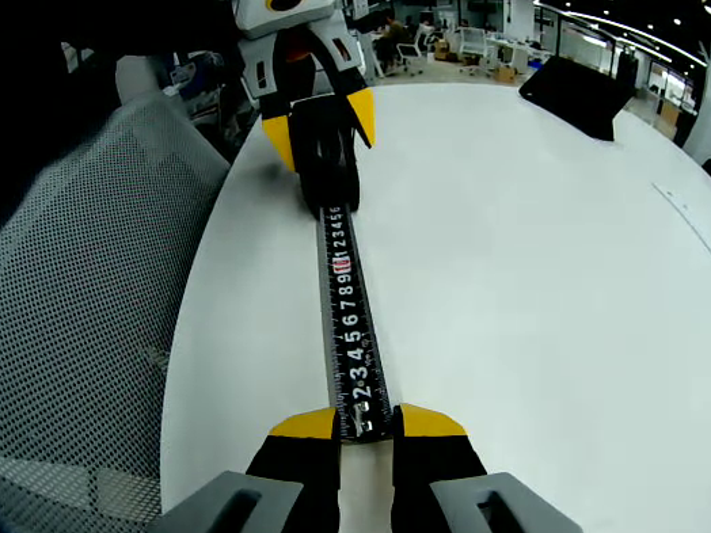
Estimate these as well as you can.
Please tell me whether pixel column 280, row 341 or pixel column 246, row 399 is farther from the camera. Use a full sentence. -> Between pixel column 246, row 399 and pixel column 280, row 341, the one that lies farther from the camera is pixel column 280, row 341.
Would you say pixel column 464, row 168 is behind the blade located at column 345, row 315, depth-wise, from the camera's view? -> yep
Which is nearer to us in this shot, pixel column 464, row 140 or the case located at column 327, row 145? Use a full sentence. -> Between the case located at column 327, row 145 and pixel column 464, row 140, the nearer to the camera turns out to be the case located at column 327, row 145.
Please tell me the depth of pixel column 417, row 376 as seen from the camera. Use a full sentence. -> The z-distance from the camera to pixel column 417, row 376 is 13.6 cm.
